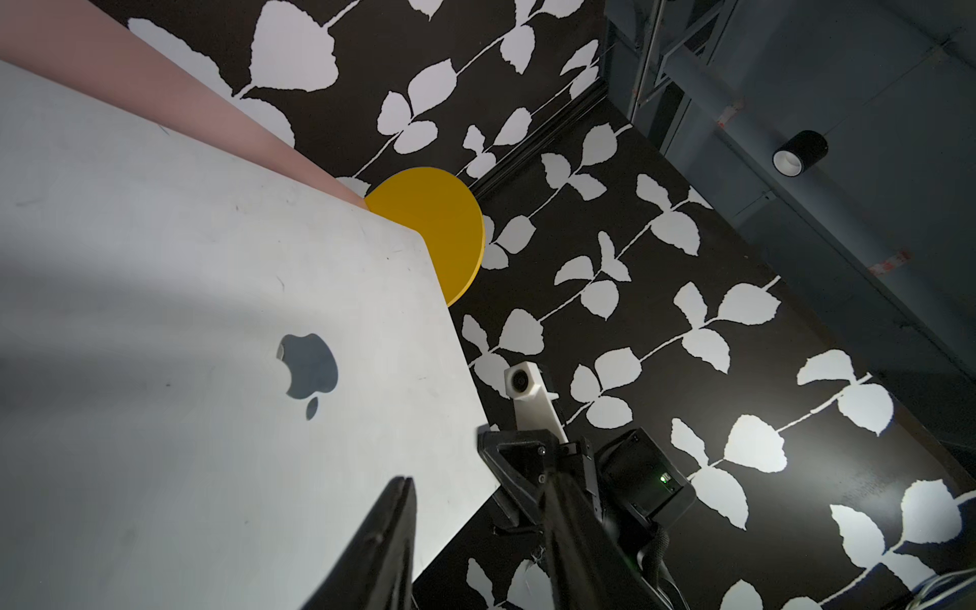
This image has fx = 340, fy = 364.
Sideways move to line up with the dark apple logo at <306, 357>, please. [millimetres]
Close to 93mm to the left.
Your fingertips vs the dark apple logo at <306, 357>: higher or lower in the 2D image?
In the 2D image, the fingertips appear lower than the dark apple logo at <306, 357>.
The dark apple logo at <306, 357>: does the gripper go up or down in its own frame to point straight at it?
Move down.
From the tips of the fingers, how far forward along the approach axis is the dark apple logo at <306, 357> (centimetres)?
8.9cm more.
